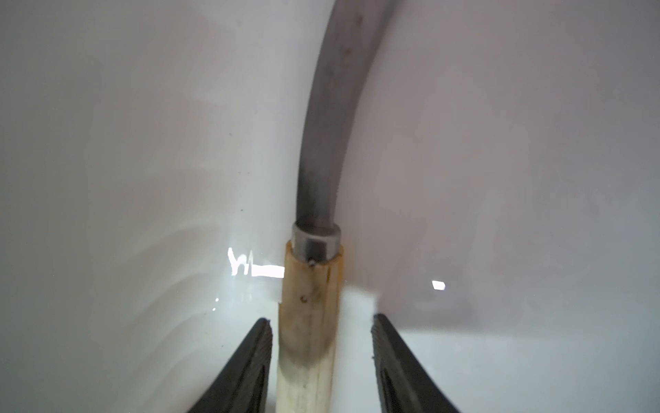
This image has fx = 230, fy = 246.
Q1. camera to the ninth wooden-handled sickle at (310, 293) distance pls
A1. 7.2 cm

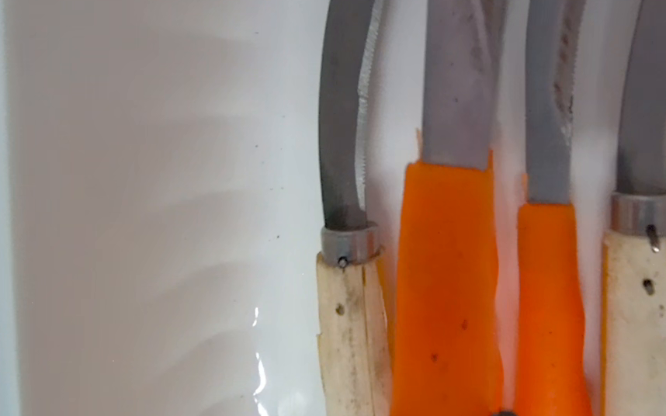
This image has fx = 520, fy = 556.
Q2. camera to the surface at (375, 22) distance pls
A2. 14.6 cm

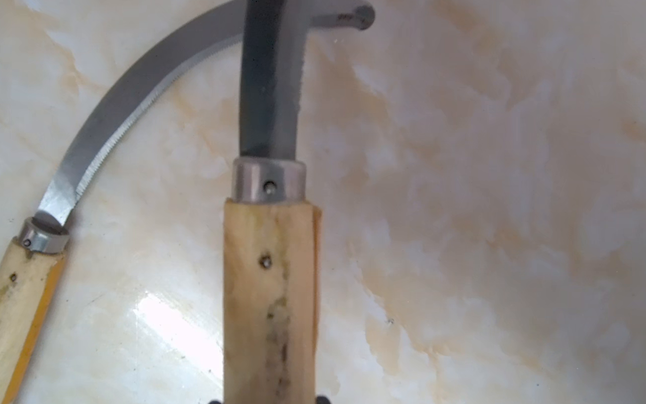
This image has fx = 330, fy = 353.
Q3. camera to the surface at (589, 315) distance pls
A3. 17.8 cm

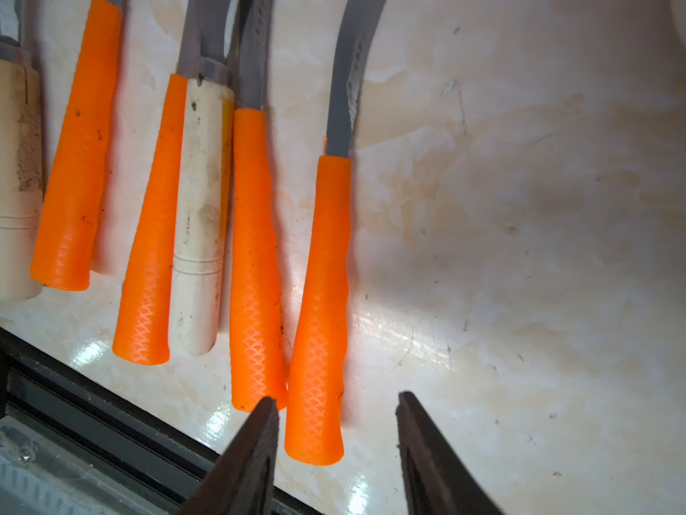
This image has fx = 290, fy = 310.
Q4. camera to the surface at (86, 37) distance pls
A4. 14.3 cm

